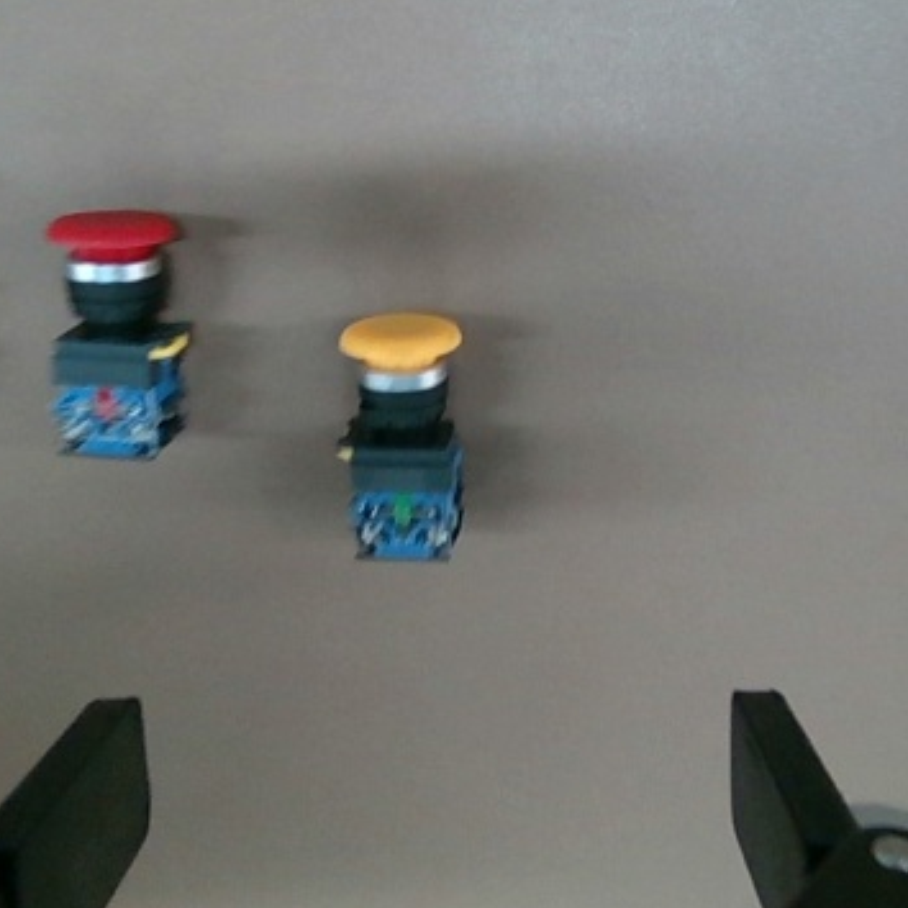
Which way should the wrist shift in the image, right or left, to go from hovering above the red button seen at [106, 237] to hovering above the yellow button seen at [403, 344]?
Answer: right
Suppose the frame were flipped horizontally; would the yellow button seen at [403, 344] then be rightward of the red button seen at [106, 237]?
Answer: no
